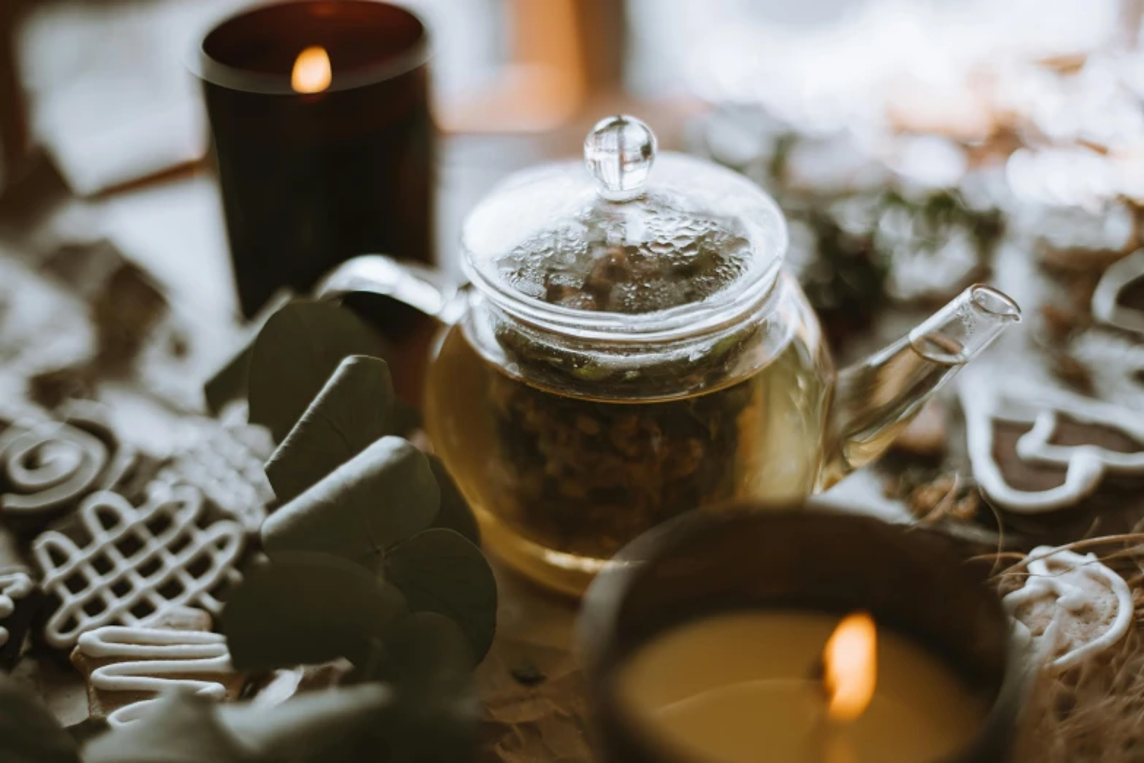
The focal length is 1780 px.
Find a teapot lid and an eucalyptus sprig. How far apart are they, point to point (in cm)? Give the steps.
Teapot lid: pixel (626, 236), depth ~ 42.0 cm
Eucalyptus sprig: pixel (349, 503), depth ~ 38.8 cm
Gap across the image ~ 8.6 cm
Depth gap = 42.0 - 38.8 = 3.2 cm
Total distance = sqrt(gap across the image**2 + depth gap**2) = sqrt(8.6**2 + 3.2**2) = 9.2 cm
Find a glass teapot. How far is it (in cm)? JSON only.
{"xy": [646, 355], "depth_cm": 41.5}
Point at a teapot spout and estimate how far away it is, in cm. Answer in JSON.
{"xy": [908, 377], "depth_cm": 43.4}
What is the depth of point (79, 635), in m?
0.434
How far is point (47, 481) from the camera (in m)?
0.480
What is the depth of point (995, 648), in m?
0.332
